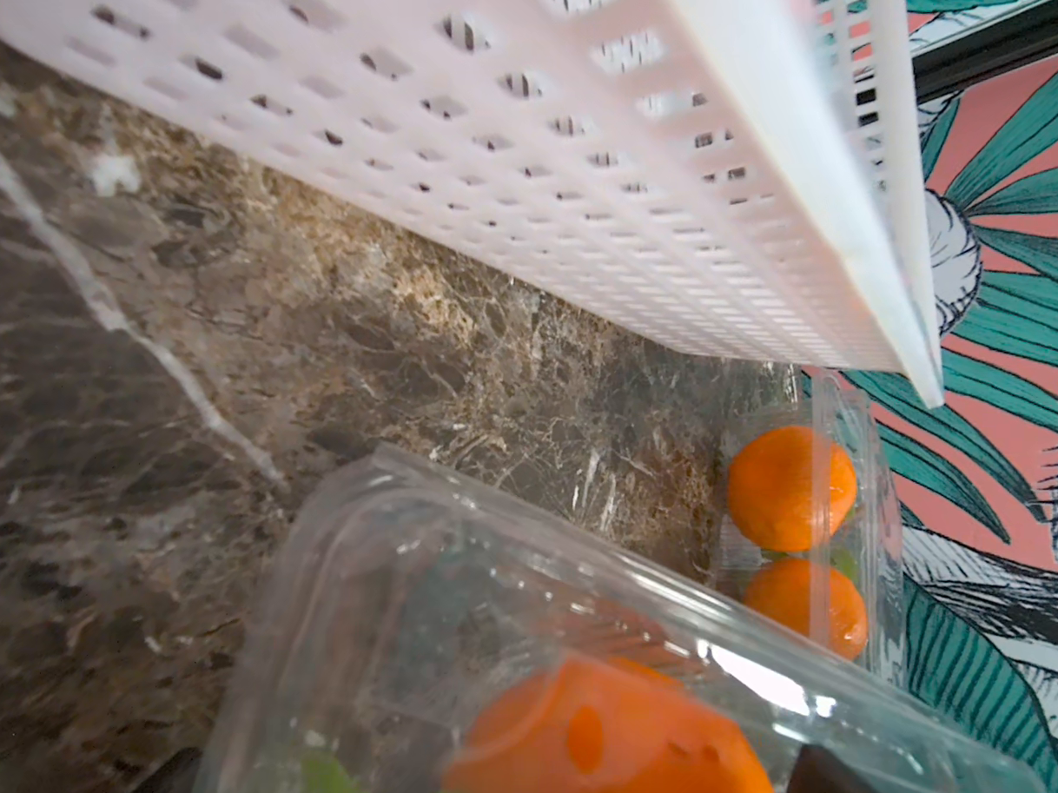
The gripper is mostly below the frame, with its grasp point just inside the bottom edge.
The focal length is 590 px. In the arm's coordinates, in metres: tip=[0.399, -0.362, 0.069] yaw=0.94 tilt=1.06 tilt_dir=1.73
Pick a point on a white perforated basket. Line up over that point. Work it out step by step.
White perforated basket: pixel (634, 116)
Spot straight below the gripper: (314, 728)
Gap right in the image ≈ -0.018 m (measured in the arm's xy plane; from this camera angle, the point appears right of the landing spot)
Gap up in the image ≈ 0.084 m
Image right, in the arm's axes = (cos(yaw), sin(yaw)) = (cos(0.94), sin(0.94)) = (0.590, 0.808)
Image up, in the arm's axes = (-sin(yaw), cos(yaw)) = (-0.808, 0.590)
Move = gap right × image right + gap up × image up = -0.018 × (0.590, 0.808) + 0.084 × (-0.808, 0.590) = (-0.078, 0.035) m
New position = tip + move = (0.399, -0.362) + (-0.078, 0.035) = (0.321, -0.327) m
Distance to move = √((-0.078)² + 0.035²) = 0.085 m
Lined up before moving (within 0.02 m)? 0.085 ≥ 0.02, so no
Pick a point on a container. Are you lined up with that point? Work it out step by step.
Container: pixel (860, 539)
Spot straight below the gripper: (314, 728)
Gap right in the image ≈ 0.280 m
Gap up in the image ≈ 0.046 m
Image right, in the arm's axes = (cos(yaw), sin(yaw)) = (cos(0.94), sin(0.94)) = (0.590, 0.808)
Image up, in the arm's axes = (-sin(yaw), cos(yaw)) = (-0.808, 0.590)
Move = gap right × image right + gap up × image up = 0.280 × (0.590, 0.808) + 0.046 × (-0.808, 0.590) = (0.128, 0.253) m
New position = tip + move = (0.399, -0.362) + (0.128, 0.253) = (0.527, -0.109) m
Distance to move = √(0.128² + 0.253²) = 0.284 m
Lined up (within 0.02 m)? 0.284 ≥ 0.02, so no
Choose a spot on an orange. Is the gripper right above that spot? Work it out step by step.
Orange: pixel (773, 496)
Spot straight below the gripper: (314, 728)
Gap right in the image ≈ 0.243 m
Gap up in the image ≈ 0.066 m
Image right, in the arm's axes = (cos(yaw), sin(yaw)) = (cos(0.94), sin(0.94)) = (0.590, 0.808)
Image up, in the arm's axes = (-sin(yaw), cos(yaw)) = (-0.808, 0.590)
Move = gap right × image right + gap up × image up = 0.243 × (0.590, 0.808) + 0.066 × (-0.808, 0.590) = (0.090, 0.235) m
New position = tip + move = (0.399, -0.362) + (0.090, 0.235) = (0.489, -0.127) m
Distance to move = √(0.090² + 0.235²) = 0.252 m
Lined up (within 0.02 m)? 0.252 ≥ 0.02, so no
